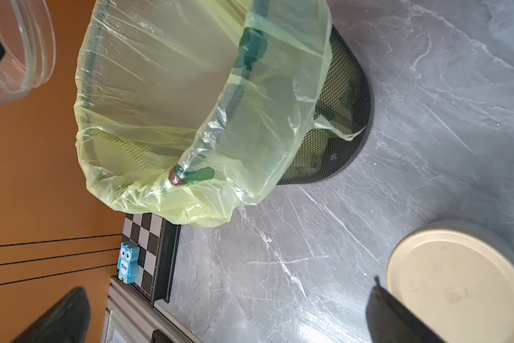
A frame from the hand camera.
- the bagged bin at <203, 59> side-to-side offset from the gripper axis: 3 cm left
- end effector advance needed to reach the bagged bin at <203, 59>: 29 cm
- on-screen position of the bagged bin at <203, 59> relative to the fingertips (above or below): above
